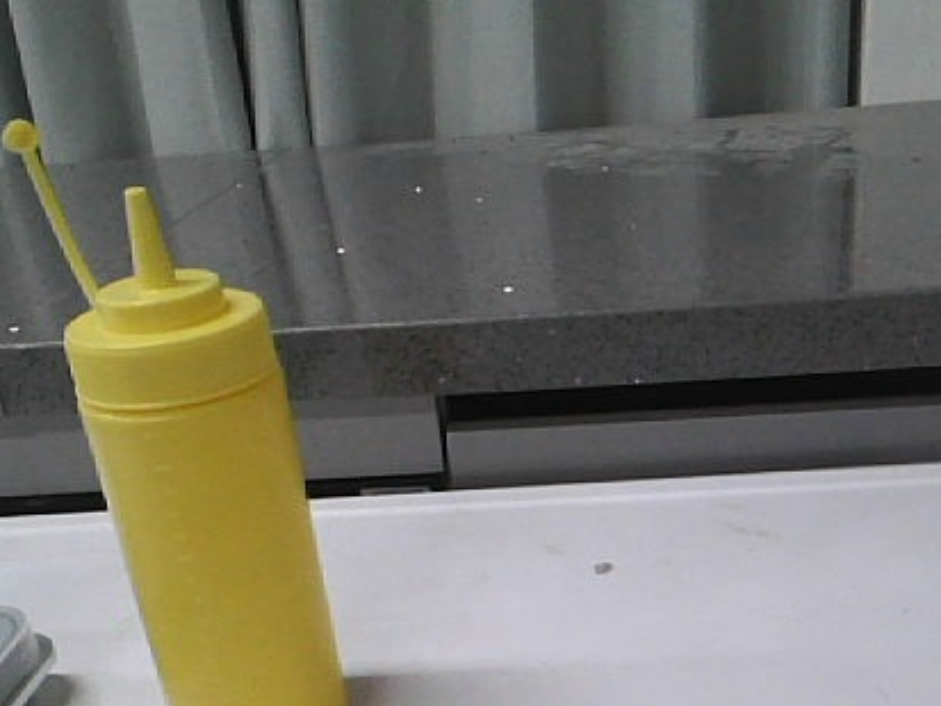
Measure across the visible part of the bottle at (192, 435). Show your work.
True size ≈ 5.9 cm
Opposite edges: (96, 463), (287, 409)
Size in pixels = √((287 - 96)² + (463 - 409)²) = 198 px
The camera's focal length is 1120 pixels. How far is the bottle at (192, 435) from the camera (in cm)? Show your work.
Distance = focal length × true size / size in pixels = 1120 × 5.9 / 198 = 33.4 cm
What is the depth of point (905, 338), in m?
0.551
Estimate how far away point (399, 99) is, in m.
1.147
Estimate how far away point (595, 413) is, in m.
0.604
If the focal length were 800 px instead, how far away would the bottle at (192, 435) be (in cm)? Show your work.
Distance = focal length × true size / size in pixels = 800 × 5.9 / 198 = 23.8 cm
